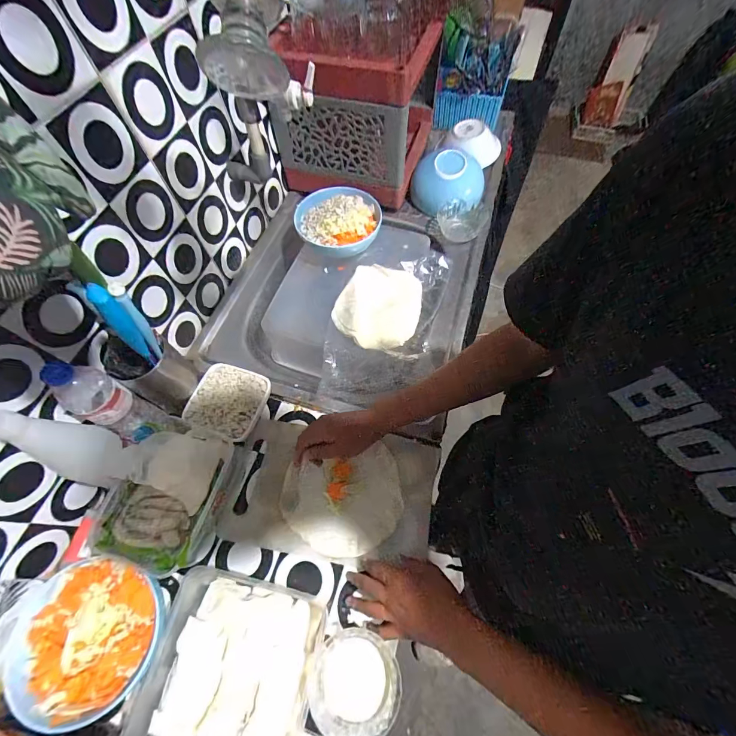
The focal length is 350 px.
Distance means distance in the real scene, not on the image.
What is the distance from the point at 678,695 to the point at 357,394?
1.613 ft

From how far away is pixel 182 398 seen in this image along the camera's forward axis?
59.7 cm

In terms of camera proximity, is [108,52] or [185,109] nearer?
[108,52]

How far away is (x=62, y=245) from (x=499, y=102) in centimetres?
110.5

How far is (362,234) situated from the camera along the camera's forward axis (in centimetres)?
71.4

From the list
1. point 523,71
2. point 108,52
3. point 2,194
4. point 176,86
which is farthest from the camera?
point 523,71

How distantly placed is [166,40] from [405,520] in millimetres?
773

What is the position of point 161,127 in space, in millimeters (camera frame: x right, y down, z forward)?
(-305, -354, 512)

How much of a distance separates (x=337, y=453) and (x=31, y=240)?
1.284 ft

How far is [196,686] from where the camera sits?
0.43 meters

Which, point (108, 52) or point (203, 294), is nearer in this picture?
point (108, 52)

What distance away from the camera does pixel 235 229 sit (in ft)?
2.42

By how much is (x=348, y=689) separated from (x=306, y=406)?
1.294ft

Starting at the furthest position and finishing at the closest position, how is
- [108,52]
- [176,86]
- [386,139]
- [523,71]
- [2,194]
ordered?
[523,71] > [386,139] > [176,86] > [108,52] > [2,194]

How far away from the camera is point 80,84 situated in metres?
0.40

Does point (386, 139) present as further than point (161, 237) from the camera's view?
Yes

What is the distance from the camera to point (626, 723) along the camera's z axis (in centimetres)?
29.7

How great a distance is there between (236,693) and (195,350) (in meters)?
0.53

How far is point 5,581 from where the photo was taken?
0.46 meters

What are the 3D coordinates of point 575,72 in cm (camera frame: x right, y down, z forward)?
(122.1, -173.9, 204.2)

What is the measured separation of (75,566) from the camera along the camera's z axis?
1.516 ft

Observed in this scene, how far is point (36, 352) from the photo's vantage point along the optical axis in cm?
42.2

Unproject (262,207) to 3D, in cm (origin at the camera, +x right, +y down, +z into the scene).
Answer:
(-24.4, -37.4, 80.7)
